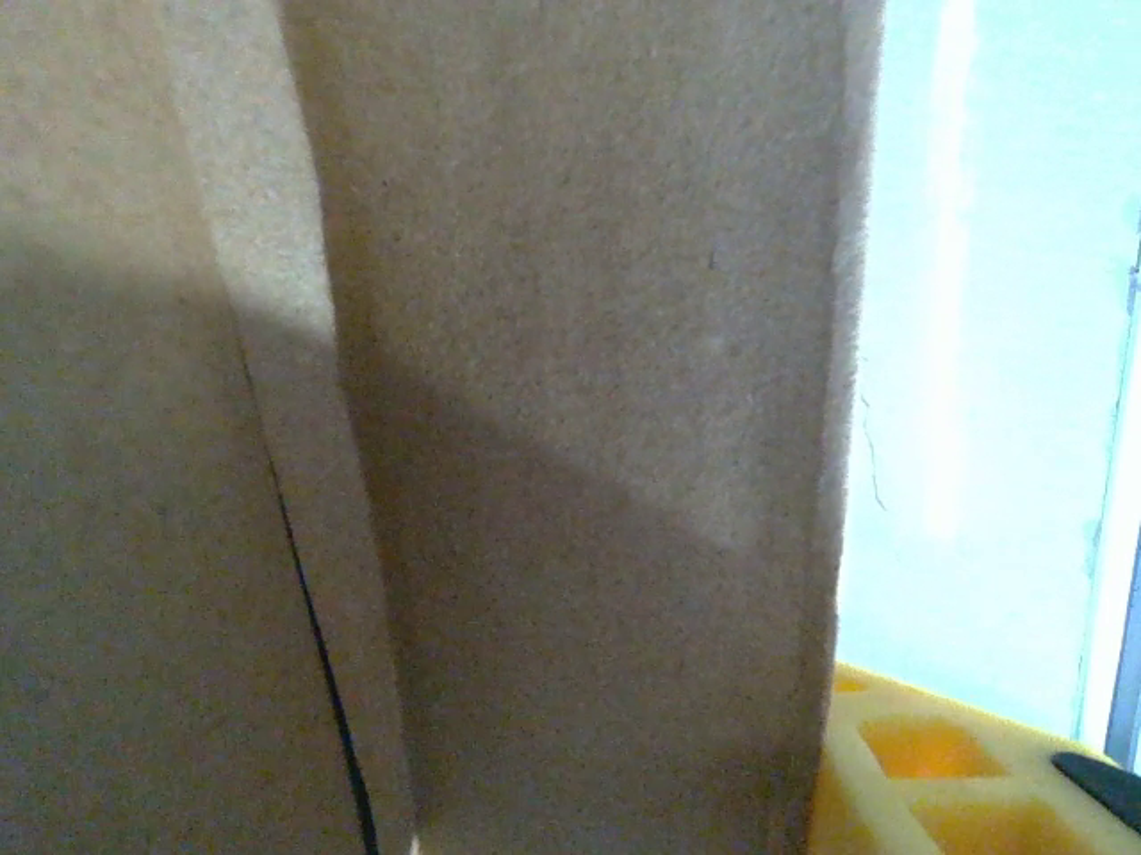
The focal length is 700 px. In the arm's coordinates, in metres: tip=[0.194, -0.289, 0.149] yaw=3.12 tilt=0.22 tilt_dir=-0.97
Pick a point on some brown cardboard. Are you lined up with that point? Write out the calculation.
Brown cardboard: pixel (592, 205)
Going straight down, the gripper lands at: (583, 687)
Offset right in the image ~ 0.005 m
Offset up in the image ~ 0.060 m
Image right, in the arm's axes = (cos(yaw), sin(yaw)) = (cos(3.12), sin(3.12)) = (-1.000, 0.022)
Image up, in the arm's axes = (-sin(yaw), cos(yaw)) = (-0.022, -1.000)
Move = offset right * image right + offset up * image up = 0.005 * (-1.000, 0.022) + 0.060 * (-0.022, -1.000) = (-0.006, -0.060) m
Target = tip + move = (0.194, -0.289) + (-0.006, -0.060) = (0.188, -0.349) m
Length of the move = sqrt((-0.006)**2 + (-0.060)**2) = 0.060 m
Lined up (within 0.02 m)? 0.060 >= 0.02, so no
